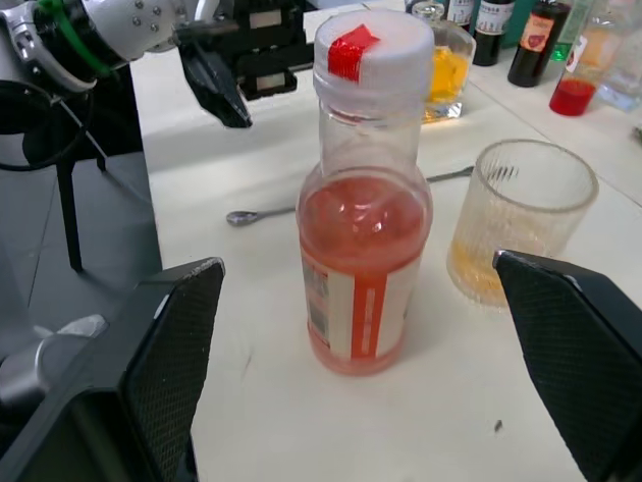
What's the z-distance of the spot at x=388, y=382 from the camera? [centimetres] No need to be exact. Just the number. 25
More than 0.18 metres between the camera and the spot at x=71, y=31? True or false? true
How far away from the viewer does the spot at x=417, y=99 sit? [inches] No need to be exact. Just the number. 5
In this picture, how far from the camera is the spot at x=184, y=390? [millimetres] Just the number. 73
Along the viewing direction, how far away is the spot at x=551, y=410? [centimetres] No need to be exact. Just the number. 8
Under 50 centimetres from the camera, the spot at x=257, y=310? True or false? true
